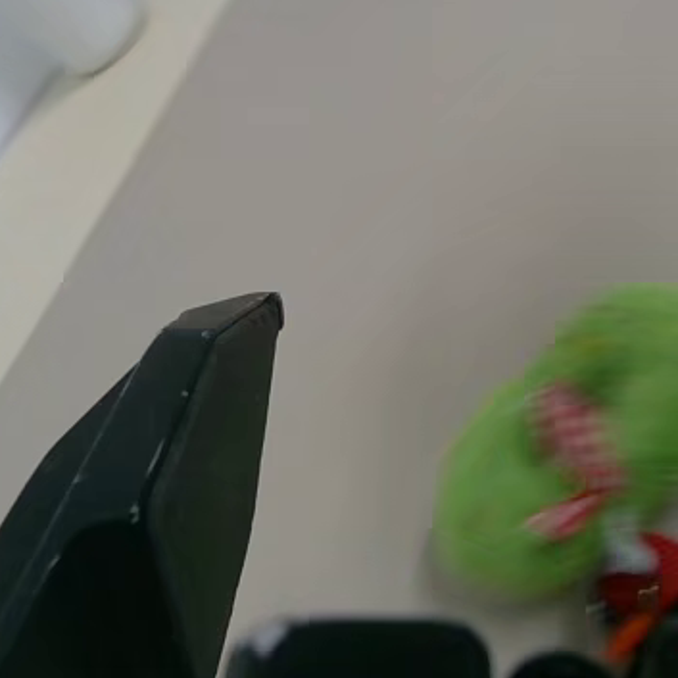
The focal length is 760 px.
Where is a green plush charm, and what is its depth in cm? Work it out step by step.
Position in the image: (579, 452)
Opposite edges: (514, 381), (664, 507)
Span in pixels = √((664 − 514)² + (507 − 381)²) = 196 px
Actual span ≈ 4.7 cm
Distance = focal length × actual span / span in pixels = 760 × 4.7 / 196 = 18.2 cm
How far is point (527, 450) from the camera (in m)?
0.183
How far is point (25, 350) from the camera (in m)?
0.409
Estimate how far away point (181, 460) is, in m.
0.065
